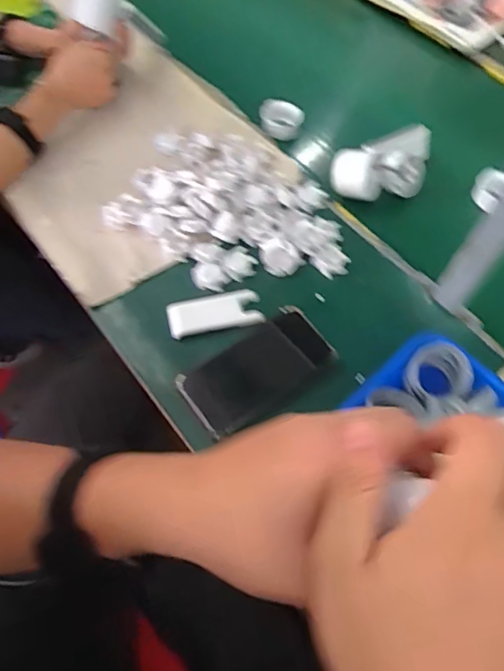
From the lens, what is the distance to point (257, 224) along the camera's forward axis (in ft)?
2.020

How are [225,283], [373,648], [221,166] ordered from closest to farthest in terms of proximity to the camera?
[373,648] → [225,283] → [221,166]

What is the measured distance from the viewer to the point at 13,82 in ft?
2.568

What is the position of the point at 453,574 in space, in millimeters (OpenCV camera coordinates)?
(77, 92, 184)

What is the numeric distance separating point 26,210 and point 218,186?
272mm

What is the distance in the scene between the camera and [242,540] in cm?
23.7

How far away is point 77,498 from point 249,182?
0.492m

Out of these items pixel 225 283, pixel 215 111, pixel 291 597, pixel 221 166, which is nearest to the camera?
pixel 291 597

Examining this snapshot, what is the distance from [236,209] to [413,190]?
0.254 m

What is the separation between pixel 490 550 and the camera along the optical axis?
0.613 feet

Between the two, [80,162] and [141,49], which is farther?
[141,49]

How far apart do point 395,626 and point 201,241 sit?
0.493 m

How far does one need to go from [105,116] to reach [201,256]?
31.8 cm

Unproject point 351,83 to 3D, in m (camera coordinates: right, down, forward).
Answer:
(0.314, -0.793, 1.507)

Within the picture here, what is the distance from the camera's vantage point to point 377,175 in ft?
2.141

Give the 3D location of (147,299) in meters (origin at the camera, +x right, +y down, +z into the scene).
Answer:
(-0.128, -0.045, 0.588)

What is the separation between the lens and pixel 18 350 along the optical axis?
1228 millimetres

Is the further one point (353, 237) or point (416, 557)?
point (353, 237)

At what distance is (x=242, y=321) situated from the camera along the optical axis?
1.820ft

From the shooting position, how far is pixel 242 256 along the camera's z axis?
598 mm

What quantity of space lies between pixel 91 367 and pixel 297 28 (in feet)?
4.299

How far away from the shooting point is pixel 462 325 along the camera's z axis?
564mm

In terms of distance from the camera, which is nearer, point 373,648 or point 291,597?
point 373,648
